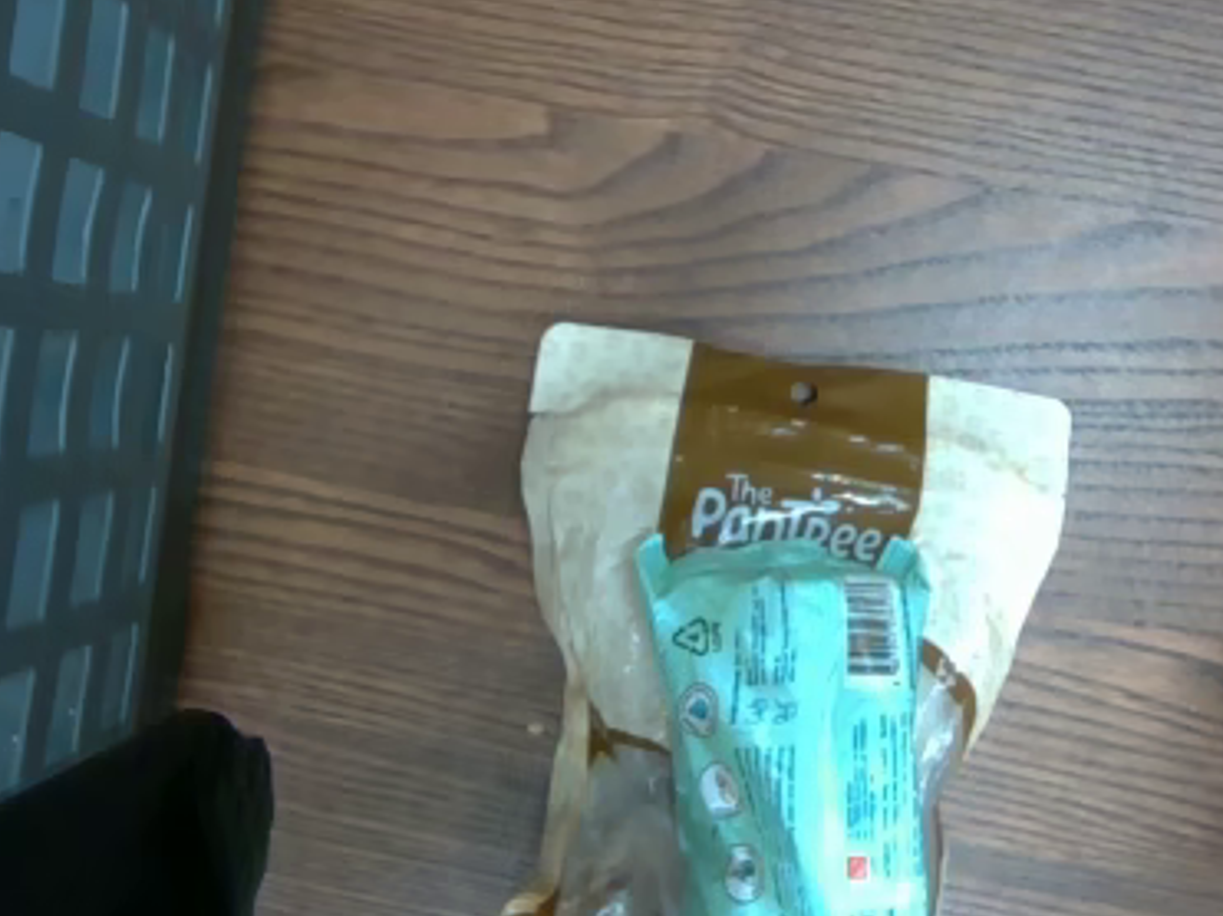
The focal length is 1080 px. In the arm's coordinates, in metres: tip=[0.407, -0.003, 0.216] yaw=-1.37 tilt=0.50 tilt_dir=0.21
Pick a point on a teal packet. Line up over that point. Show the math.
Teal packet: at (789, 627)
Where the gripper would land: (769, 557)
Error right in the picture: about 0.005 m
Error up in the picture: about -0.016 m
Picture right, in the arm's axes = (cos(yaw), sin(yaw)) = (cos(-1.37), sin(-1.37)) = (0.199, -0.980)
Picture up, in the arm's axes = (-sin(yaw), cos(yaw)) = (0.980, 0.199)
Move = error right * picture right + error up * picture up = 0.005 * (0.199, -0.980) + (-0.016) * (0.980, 0.199) = (-0.015, -0.008) m
New position = tip + move = (0.407, -0.003) + (-0.015, -0.008) = (0.392, -0.011) m
Distance to move = sqrt((-0.015)^2 + (-0.008)^2) = 0.017 m
Lined up to begin with (within 0.02 m)? 0.017 < 0.02, so yes
